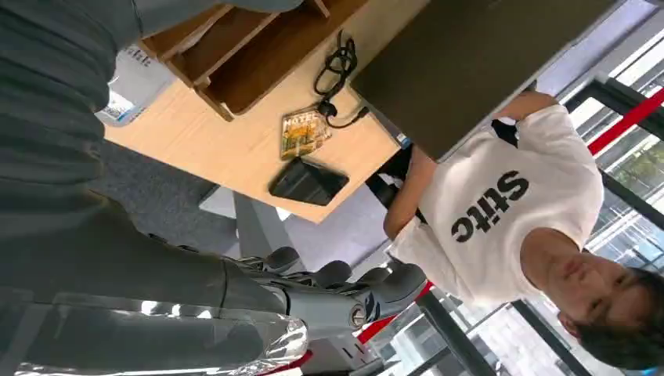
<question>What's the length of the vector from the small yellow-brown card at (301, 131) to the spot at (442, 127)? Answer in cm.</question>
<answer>24.8 centimetres.</answer>
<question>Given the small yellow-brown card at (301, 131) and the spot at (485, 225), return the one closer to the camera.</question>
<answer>The small yellow-brown card at (301, 131).</answer>
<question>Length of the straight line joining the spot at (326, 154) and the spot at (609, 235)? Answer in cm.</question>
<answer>307.8 centimetres.</answer>
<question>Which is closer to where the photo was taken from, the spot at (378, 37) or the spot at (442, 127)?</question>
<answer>The spot at (442, 127).</answer>
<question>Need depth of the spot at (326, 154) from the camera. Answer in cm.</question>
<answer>57.2 centimetres.</answer>
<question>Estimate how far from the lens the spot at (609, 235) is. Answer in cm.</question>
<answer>266.8 centimetres.</answer>
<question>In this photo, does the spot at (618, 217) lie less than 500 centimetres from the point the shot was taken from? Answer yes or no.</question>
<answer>Yes.</answer>
